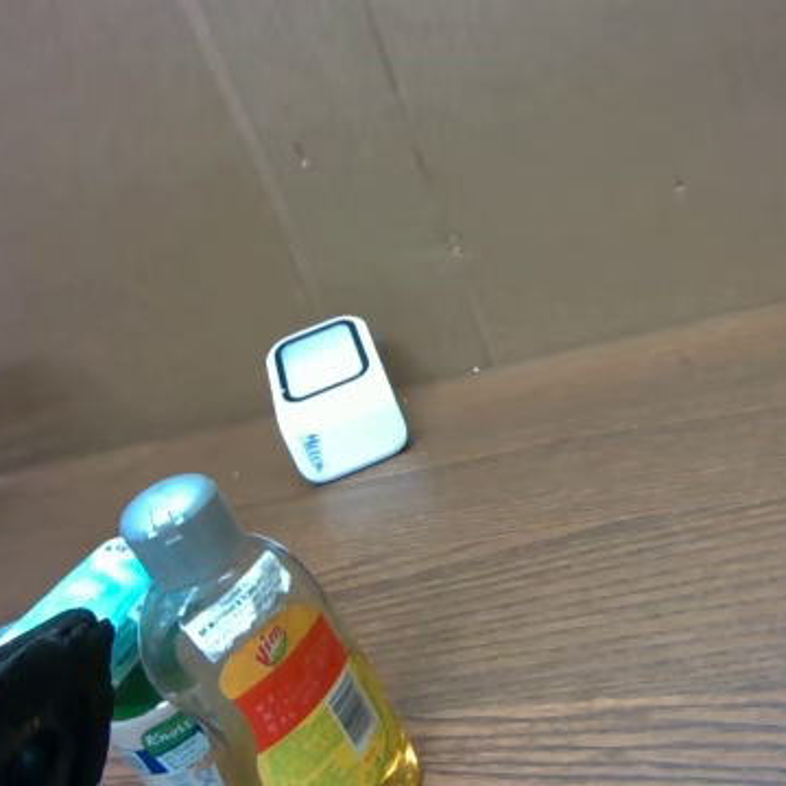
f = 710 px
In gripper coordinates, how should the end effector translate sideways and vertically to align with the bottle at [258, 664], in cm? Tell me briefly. Move 8 cm left and 10 cm down.
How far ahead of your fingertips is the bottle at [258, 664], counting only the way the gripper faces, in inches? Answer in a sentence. The approach-axis offset between the TCP and the bottle at [258, 664] is 4 in.
